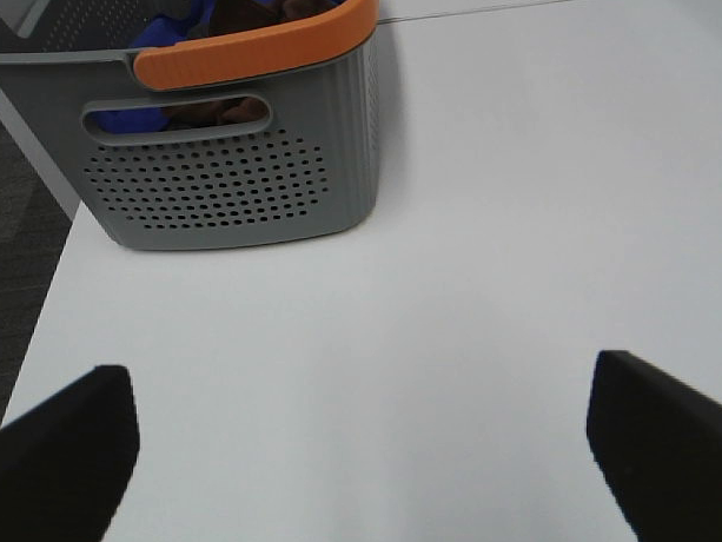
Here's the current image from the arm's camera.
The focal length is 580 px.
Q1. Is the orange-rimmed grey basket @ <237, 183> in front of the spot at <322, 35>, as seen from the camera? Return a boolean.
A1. False

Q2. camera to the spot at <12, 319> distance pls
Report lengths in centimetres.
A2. 134.9 centimetres.

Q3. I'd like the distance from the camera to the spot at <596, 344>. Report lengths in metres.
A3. 0.401 metres.

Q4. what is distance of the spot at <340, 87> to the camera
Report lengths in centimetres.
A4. 36.9 centimetres.

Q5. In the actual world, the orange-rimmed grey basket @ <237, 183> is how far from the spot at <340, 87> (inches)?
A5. 4.2 inches.

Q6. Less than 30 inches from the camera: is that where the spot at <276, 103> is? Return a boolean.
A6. True

